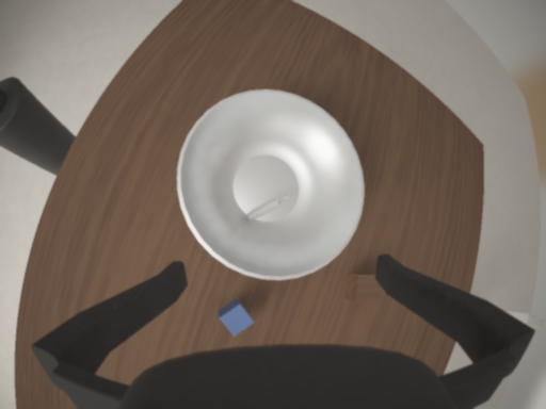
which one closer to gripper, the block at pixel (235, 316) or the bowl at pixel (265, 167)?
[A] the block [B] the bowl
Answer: [A] the block
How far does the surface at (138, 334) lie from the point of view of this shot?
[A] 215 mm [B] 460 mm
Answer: [A] 215 mm
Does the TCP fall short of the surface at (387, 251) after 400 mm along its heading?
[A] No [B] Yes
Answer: [A] No
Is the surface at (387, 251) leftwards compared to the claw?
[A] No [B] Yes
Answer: [A] No
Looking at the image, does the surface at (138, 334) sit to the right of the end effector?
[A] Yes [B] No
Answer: [B] No
